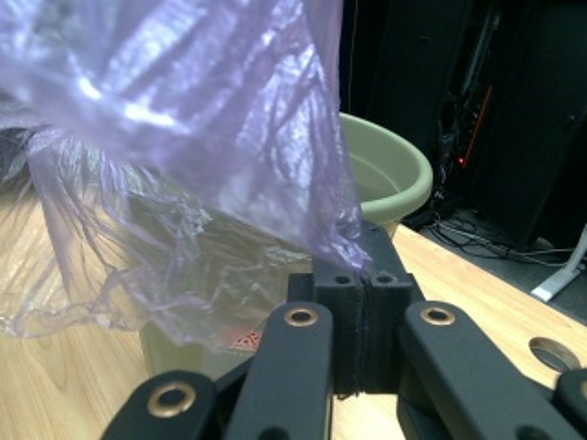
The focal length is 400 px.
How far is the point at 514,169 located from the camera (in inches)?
68.53

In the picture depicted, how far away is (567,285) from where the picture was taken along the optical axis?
5.579 feet

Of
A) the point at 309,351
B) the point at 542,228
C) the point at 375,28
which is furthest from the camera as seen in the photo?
the point at 542,228

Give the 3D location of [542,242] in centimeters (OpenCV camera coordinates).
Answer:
(120.6, 11.1, 187.2)

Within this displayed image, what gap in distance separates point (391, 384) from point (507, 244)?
209.8 cm

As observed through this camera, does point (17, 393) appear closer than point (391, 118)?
Yes

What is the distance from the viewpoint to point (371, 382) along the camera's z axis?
0.270 feet

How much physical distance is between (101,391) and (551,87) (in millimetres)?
1819

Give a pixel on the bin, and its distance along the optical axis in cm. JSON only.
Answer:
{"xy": [386, 169], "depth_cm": 30.0}

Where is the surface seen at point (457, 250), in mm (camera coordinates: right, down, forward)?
(773, 142, 1841)

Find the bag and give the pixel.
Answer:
(162, 138)

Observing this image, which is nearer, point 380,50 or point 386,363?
point 386,363

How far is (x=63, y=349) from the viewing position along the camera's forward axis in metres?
0.33

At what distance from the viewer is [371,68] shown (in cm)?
159.9

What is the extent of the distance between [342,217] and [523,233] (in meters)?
1.87

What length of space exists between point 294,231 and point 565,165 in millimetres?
1773

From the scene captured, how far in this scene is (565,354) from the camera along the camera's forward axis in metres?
0.40

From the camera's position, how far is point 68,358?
1.068ft

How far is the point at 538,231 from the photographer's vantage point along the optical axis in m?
1.71
